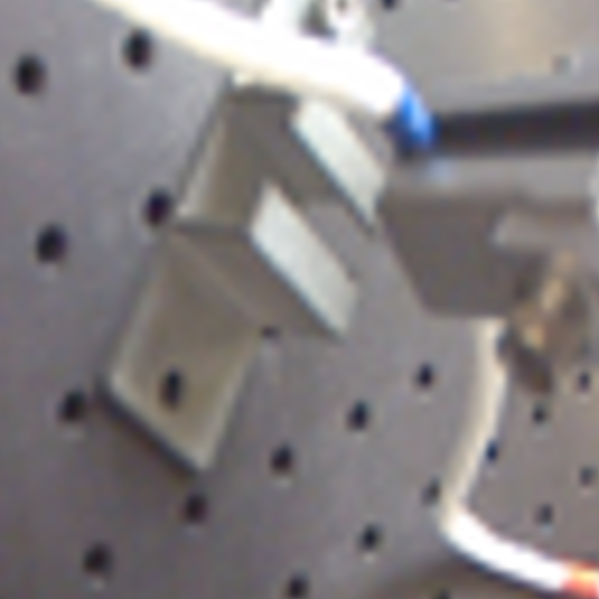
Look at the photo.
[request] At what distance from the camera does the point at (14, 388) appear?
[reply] Roughly 17.7 centimeters from the viewpoint.
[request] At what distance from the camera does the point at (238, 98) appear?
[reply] Roughly 20.4 centimeters from the viewpoint.
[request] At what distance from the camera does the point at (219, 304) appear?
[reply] Roughly 20.4 centimeters from the viewpoint.
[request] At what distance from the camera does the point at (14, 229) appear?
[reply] Roughly 17.5 centimeters from the viewpoint.
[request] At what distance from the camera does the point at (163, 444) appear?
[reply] Roughly 20.0 centimeters from the viewpoint.
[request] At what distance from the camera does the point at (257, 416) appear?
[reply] Roughly 21.6 centimeters from the viewpoint.
